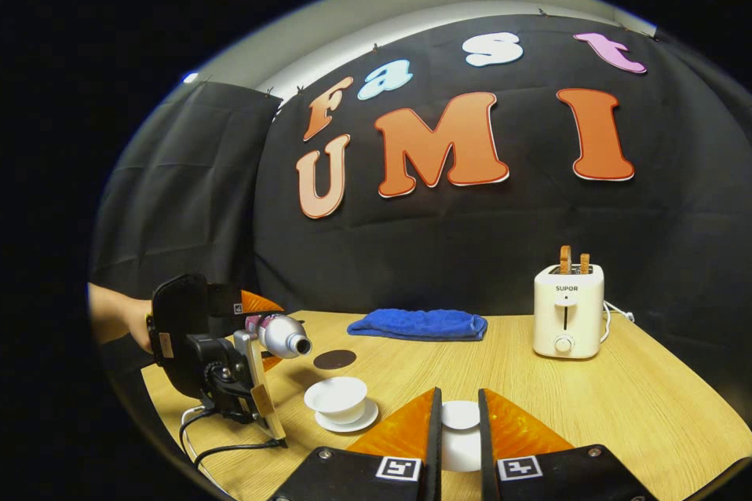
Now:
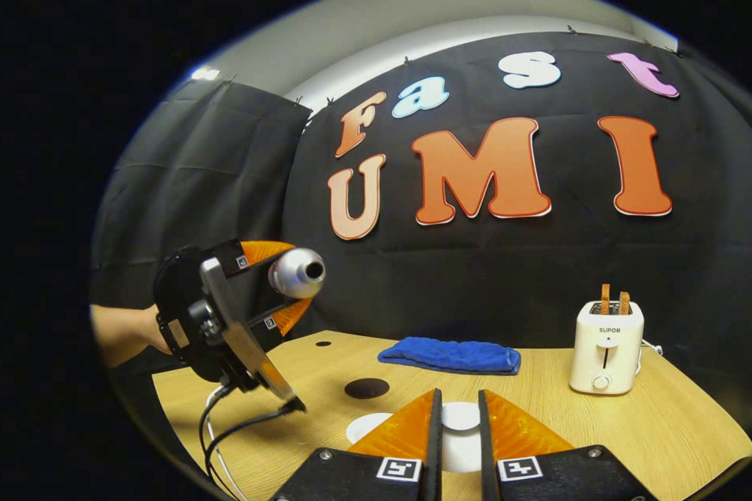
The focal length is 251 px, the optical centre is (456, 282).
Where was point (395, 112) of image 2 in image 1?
[360, 95]
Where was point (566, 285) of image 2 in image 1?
[527, 249]
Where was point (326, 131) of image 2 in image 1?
[295, 117]
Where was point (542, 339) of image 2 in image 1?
[506, 304]
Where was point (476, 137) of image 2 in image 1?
[436, 113]
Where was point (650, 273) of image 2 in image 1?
[614, 237]
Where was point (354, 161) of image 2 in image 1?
[320, 143]
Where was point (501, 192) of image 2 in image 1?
[459, 162]
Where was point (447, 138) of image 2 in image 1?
[407, 115]
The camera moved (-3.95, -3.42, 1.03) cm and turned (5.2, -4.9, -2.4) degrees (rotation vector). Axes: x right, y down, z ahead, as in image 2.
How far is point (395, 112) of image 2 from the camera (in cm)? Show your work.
Match in image 1: (360, 95)
Lens distortion: too large to triangulate
Estimated depth ≈ 72.0 cm
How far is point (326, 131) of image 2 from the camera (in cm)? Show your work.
Match in image 1: (295, 117)
Lens distortion: too large to triangulate
Estimated depth ≈ 92.5 cm
